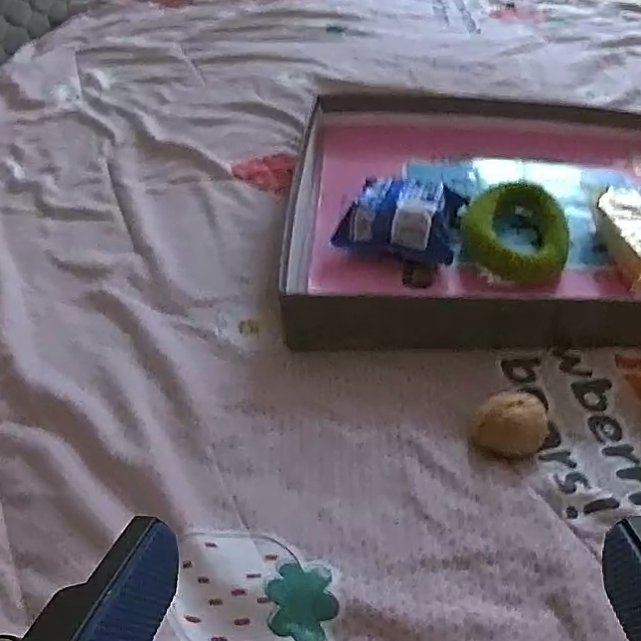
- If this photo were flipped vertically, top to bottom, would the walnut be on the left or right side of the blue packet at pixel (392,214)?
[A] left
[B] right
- [B]
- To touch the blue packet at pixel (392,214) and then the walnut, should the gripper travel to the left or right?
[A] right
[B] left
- [A]
